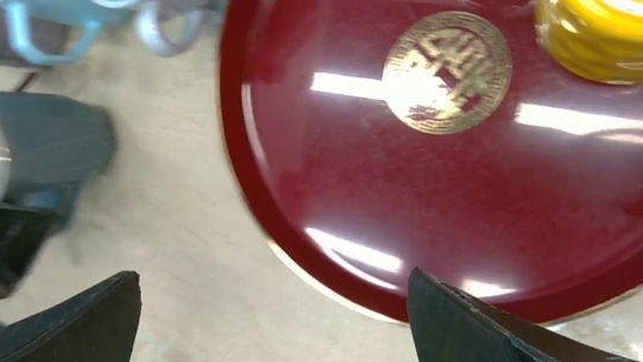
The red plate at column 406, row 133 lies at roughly twenty-nine centimetres from the camera.
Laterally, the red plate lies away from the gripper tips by eight centimetres right.
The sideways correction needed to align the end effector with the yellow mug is twelve centimetres right.
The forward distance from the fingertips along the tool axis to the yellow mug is nine centimetres.
